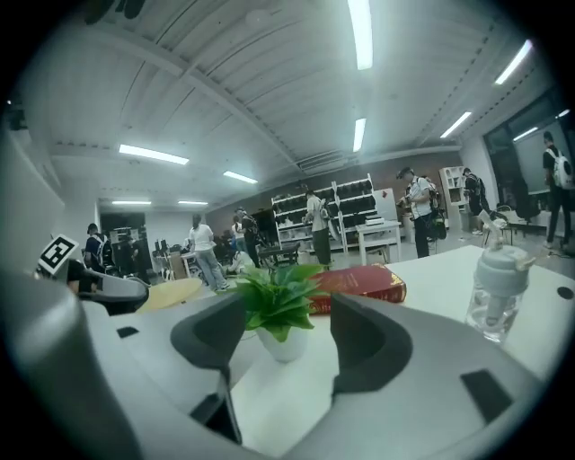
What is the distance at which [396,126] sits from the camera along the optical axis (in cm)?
215.0

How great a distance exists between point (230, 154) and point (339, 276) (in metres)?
3.340

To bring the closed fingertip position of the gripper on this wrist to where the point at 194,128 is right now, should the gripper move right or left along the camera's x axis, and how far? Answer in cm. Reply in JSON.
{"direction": "left", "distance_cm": 152.2}

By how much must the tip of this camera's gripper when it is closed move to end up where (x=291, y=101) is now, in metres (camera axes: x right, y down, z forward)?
(0.081, -1.982, 1.515)

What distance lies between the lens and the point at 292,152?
320.7 centimetres

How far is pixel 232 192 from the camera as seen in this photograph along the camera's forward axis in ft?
16.907

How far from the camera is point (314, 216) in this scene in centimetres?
244.2

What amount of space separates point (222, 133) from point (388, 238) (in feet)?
10.563

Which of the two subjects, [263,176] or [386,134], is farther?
[263,176]

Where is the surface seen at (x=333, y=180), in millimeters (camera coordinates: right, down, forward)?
(1429, -1463, 3864)

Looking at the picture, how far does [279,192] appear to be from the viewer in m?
4.607

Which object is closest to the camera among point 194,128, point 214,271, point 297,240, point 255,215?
point 194,128

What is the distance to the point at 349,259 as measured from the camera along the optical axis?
2798 millimetres

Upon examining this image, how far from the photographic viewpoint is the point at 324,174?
399.0cm

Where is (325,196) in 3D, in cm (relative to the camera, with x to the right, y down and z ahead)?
(106.7, -87.6, 357.8)

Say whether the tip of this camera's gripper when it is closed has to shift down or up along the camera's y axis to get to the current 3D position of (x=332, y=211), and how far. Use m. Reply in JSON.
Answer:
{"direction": "up", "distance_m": 0.505}

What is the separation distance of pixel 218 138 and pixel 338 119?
7.578 feet

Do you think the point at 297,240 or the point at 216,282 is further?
the point at 297,240

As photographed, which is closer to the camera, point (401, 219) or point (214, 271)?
point (214, 271)

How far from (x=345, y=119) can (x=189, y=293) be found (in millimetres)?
3342

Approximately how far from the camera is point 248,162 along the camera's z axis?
3.272 metres

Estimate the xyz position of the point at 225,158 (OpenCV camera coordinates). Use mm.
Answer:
(-1466, -1661, 2856)

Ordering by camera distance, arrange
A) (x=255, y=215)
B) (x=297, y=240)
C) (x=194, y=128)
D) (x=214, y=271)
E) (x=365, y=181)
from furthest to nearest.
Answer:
1. (x=255, y=215)
2. (x=297, y=240)
3. (x=365, y=181)
4. (x=214, y=271)
5. (x=194, y=128)

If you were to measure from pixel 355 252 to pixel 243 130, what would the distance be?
3.648 m

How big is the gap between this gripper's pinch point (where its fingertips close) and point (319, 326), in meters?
0.234

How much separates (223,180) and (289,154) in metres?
2.280

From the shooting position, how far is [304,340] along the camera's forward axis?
0.223 m
